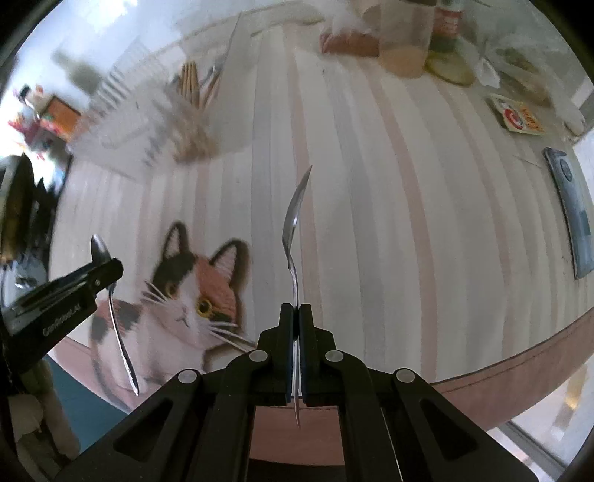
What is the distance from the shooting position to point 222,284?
0.174m

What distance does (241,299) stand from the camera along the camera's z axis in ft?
0.555

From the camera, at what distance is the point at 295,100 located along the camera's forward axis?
0.618 feet

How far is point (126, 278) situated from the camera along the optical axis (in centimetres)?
19.7

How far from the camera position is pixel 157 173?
209 mm

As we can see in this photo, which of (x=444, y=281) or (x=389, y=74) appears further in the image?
(x=389, y=74)

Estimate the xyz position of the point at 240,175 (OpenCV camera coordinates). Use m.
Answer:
(-0.049, -0.065, 0.186)

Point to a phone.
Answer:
(574, 215)

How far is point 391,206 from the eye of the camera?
0.519 ft

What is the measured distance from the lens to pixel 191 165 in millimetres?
199

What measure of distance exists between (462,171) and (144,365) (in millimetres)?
354

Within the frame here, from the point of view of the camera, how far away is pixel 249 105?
7.80 inches

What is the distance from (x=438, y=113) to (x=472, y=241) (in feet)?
0.414

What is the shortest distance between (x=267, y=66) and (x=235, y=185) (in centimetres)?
16.5

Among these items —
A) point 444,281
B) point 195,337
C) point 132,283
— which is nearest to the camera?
point 444,281

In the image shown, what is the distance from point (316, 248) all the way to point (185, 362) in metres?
0.151

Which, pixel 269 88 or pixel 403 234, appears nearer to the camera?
pixel 403 234

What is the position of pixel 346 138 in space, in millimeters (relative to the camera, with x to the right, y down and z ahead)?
(41, -95, 173)

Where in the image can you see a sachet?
(518, 119)
